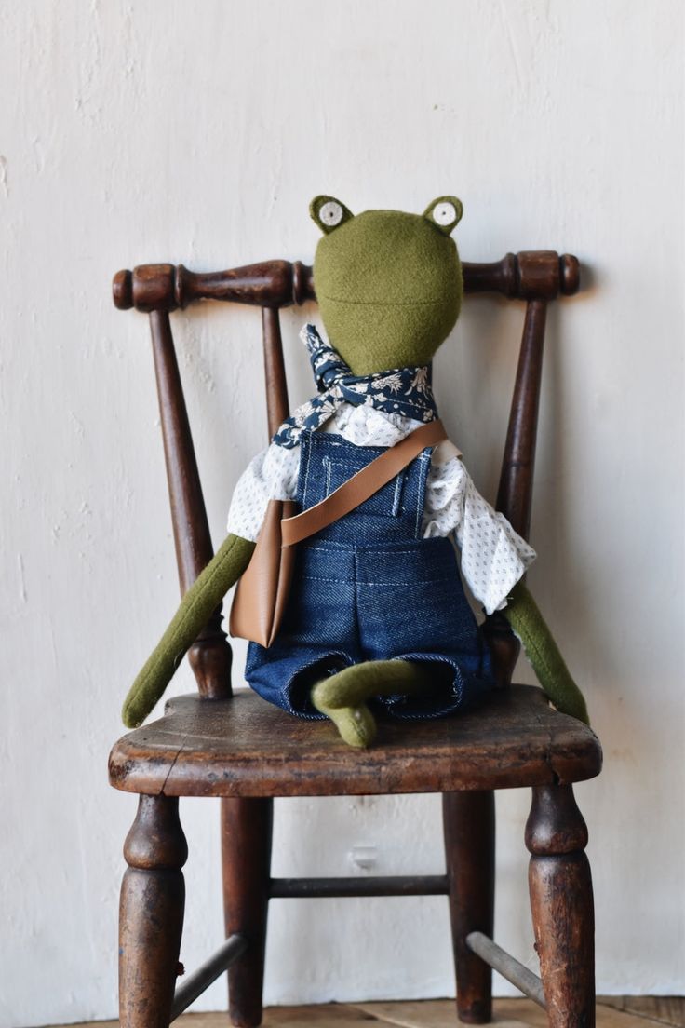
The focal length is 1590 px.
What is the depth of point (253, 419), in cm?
109.6
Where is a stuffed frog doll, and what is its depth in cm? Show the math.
Location: (398, 534)
Opposite edges: (366, 743), (386, 213)
Apparent span = √((386 - 366)² + (743 - 213)²) = 530 px
Actual span ≈ 32.1 cm
Depth = focal length · actual span / apparent span = 1590 · 32.1 / 530 = 96.3 cm
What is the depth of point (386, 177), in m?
1.087
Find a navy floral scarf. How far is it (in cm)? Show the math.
Location: (355, 391)
Opposite edges: (284, 422), (432, 388)
Apparent span = √((432 - 284)² + (422 - 388)²) = 152 px
Actual span ≈ 9.3 cm
Depth = focal length · actual span / apparent span = 1590 · 9.3 / 152 = 97.3 cm
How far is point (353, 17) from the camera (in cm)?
108.4
